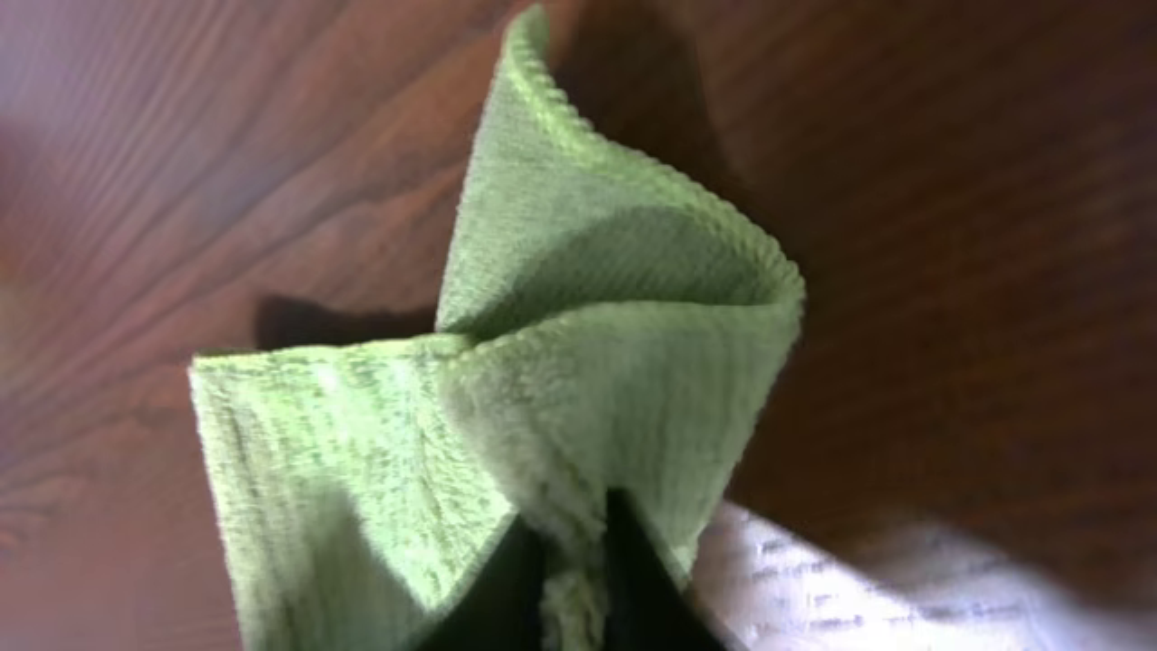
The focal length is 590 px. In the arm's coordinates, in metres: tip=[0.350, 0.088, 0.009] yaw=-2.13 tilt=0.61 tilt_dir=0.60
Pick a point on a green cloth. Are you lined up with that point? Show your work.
Green cloth: at (584, 386)
Where the gripper would land if it went straight down: (630, 488)
Gap right in the picture ~ 0.001 m
Gap up in the picture ~ 0.025 m
Picture right, in the arm's axes = (cos(yaw), sin(yaw)) = (cos(-2.13), sin(-2.13)) = (-0.531, -0.848)
Picture up, in the arm's axes = (-sin(yaw), cos(yaw)) = (0.848, -0.531)
Move = gap right * picture right + gap up * picture up = 0.001 * (-0.531, -0.848) + 0.025 * (0.848, -0.531) = (0.021, -0.014) m
Target = tip + move = (0.350, 0.088) + (0.021, -0.014) = (0.371, 0.074) m
Distance to move = sqrt(0.021**2 + (-0.014)**2) = 0.025 m
Lined up (within 0.02 m)? 0.025 >= 0.02, so no
